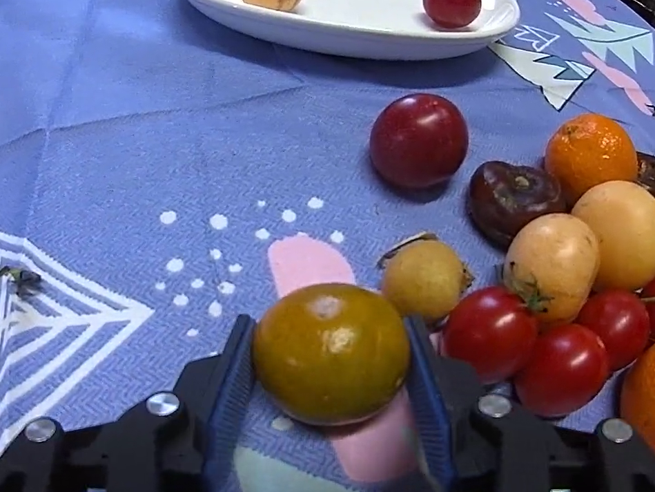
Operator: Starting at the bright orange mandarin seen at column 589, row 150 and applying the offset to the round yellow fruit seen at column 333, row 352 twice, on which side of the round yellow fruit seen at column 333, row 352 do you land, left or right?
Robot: left
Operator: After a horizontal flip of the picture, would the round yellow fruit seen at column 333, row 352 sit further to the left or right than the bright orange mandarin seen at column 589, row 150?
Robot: right
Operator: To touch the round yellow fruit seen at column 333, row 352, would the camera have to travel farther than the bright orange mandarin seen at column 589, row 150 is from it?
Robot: no
